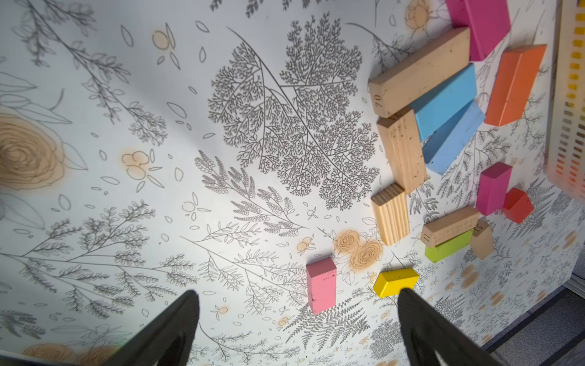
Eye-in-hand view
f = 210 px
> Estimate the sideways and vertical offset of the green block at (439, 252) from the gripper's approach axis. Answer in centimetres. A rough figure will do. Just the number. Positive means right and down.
(+19, +11)
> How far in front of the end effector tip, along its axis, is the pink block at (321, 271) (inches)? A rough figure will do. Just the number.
3
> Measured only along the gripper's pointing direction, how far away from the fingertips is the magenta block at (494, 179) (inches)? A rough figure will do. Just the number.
6
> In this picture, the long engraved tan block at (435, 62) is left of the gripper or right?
right
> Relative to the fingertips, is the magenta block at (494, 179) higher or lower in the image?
higher
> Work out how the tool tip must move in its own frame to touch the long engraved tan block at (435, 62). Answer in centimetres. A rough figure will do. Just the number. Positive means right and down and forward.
(+10, -9, +10)
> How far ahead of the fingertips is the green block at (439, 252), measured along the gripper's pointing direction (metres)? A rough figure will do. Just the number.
0.13
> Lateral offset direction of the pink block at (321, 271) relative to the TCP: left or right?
right
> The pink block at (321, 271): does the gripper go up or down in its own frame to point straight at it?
down
